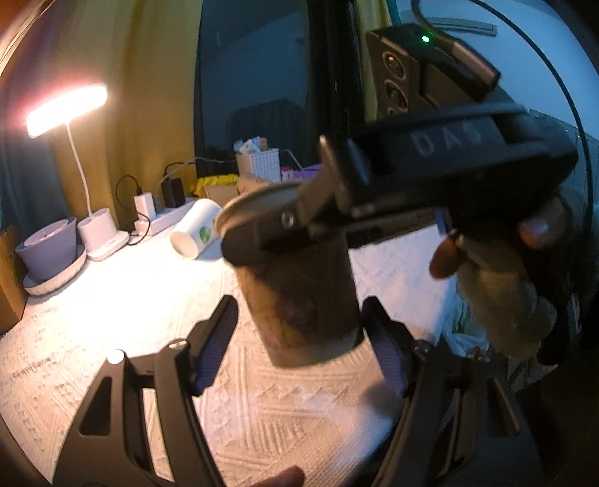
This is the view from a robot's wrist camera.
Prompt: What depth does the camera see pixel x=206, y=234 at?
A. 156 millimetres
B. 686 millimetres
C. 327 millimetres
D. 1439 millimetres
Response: C. 327 millimetres

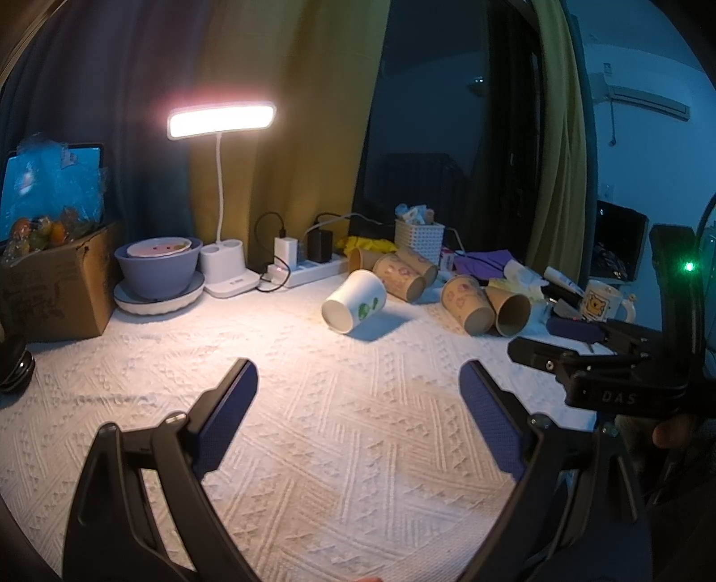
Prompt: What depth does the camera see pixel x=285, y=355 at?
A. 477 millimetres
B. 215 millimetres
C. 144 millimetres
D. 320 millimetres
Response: D. 320 millimetres

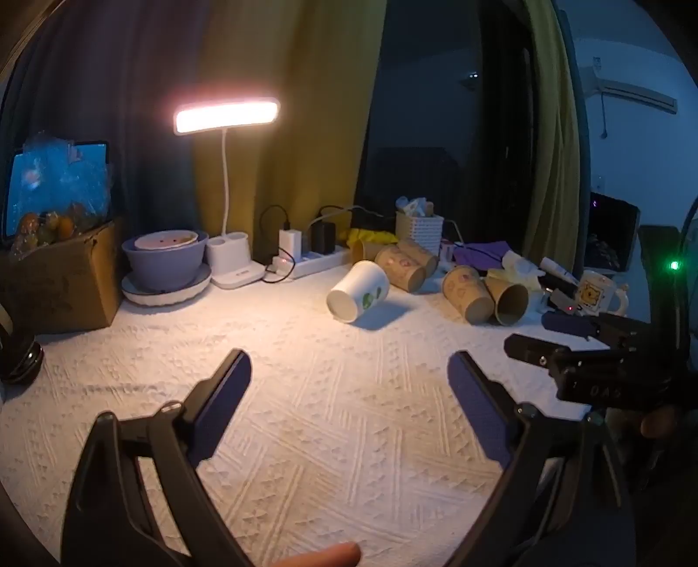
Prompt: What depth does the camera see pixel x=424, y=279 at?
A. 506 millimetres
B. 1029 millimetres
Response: A. 506 millimetres

